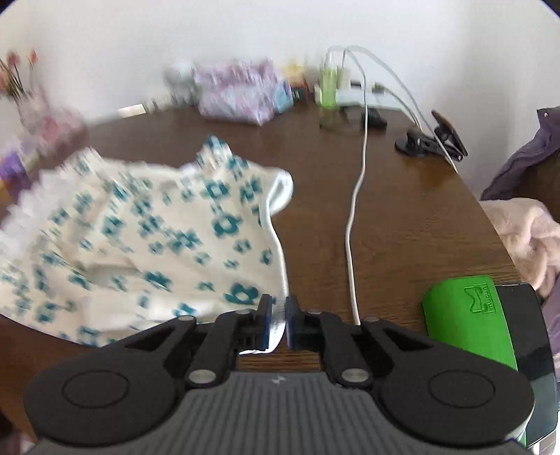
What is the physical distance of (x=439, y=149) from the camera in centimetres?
34.9

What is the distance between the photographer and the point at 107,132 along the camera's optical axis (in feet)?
1.848

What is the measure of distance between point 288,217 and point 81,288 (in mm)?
214

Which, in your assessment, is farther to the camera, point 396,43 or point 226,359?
point 396,43

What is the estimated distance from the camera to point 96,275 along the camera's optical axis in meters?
0.203

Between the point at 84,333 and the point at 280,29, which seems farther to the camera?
the point at 280,29

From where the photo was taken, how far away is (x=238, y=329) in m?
0.087

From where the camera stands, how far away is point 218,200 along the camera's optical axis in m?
0.260

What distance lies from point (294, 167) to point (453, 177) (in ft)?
0.763

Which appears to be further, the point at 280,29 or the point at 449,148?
the point at 280,29

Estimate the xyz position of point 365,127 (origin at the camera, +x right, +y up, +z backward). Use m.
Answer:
(0.154, 0.201, -0.429)

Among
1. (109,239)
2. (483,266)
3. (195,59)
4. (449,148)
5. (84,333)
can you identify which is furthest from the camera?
(195,59)

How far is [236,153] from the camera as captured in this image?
0.371m

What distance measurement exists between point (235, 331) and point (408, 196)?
0.885 feet

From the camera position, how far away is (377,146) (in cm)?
37.5

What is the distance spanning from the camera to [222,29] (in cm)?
51.2

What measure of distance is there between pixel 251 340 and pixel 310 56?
2.266ft

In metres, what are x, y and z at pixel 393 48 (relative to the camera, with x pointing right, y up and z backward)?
(0.294, 0.493, -0.502)

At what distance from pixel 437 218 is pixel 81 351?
373 millimetres

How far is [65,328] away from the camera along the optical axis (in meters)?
0.162

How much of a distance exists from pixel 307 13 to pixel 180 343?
2.352ft

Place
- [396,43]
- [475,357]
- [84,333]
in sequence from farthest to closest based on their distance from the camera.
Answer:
1. [396,43]
2. [84,333]
3. [475,357]

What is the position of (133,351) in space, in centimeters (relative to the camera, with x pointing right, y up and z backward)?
(-4.1, -3.2, -6.1)
